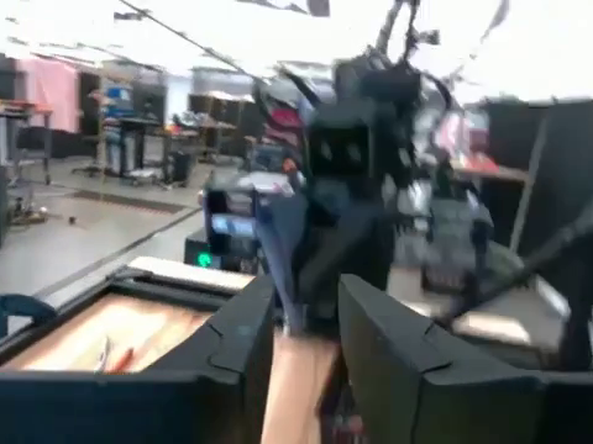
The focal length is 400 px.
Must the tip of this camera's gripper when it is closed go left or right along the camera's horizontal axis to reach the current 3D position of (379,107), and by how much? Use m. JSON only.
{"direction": "right", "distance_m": 0.048}

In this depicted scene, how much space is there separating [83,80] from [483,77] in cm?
480.5

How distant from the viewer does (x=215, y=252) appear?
301 mm

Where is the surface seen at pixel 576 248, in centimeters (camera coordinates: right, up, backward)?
(37.7, -3.6, -55.7)

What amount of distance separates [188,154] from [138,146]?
27.58 inches

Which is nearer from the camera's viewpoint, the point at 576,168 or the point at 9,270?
the point at 9,270

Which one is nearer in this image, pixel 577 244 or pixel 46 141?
pixel 577 244

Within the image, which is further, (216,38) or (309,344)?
(216,38)

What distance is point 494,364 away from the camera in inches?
2.45

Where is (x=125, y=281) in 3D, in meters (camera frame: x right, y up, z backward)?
(-0.297, -0.104, -0.677)

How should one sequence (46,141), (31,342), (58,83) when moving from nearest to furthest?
(31,342) → (58,83) → (46,141)

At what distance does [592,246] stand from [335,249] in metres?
0.51

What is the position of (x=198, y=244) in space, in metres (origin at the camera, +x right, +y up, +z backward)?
(-0.555, -0.129, -2.231)

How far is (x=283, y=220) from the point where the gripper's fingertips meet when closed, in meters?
0.14

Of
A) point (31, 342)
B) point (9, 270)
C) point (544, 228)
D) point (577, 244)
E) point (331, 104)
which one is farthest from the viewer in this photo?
point (544, 228)

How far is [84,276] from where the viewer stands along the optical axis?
273.8cm

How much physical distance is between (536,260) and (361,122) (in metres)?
0.44

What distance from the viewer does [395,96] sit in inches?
11.76

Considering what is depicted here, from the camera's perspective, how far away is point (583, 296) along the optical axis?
22.35 inches

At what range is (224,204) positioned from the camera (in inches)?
11.32

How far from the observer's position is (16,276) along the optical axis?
2.59 metres

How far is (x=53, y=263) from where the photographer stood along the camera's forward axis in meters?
2.90

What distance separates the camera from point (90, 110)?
17.224ft

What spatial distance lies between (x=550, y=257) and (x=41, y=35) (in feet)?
18.22

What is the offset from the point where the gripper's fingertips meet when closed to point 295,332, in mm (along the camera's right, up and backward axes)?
(-6, -153, -518)

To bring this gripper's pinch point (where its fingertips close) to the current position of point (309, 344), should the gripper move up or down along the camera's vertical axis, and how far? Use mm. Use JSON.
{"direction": "down", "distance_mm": 163}

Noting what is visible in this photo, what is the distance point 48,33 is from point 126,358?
5.35m
